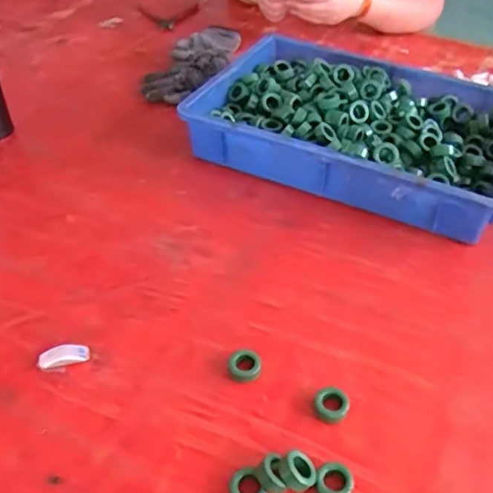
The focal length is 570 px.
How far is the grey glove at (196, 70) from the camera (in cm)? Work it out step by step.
Edge pixels: (146, 100), (235, 30)
Physical size ≈ 19.4 cm
Apparent size = √((235 - 146)² + (100 - 30)²) = 113 px
Distance from the camera = focal length · physical size / apparent size = 570 · 19.4 / 113 = 97.9 cm
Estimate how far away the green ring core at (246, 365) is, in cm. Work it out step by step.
Edge pixels: (227, 365), (261, 365)
Physical size ≈ 3.2 cm
Apparent size = 261 - 227 = 34 px
Distance from the camera = focal length · physical size / apparent size = 570 · 3.2 / 34 = 53.6 cm
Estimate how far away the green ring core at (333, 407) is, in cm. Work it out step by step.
Edge pixels: (331, 386), (331, 423)
Physical size ≈ 3.3 cm
Apparent size = 423 - 386 = 37 px
Distance from the camera = focal length · physical size / apparent size = 570 · 3.3 / 37 = 50.8 cm
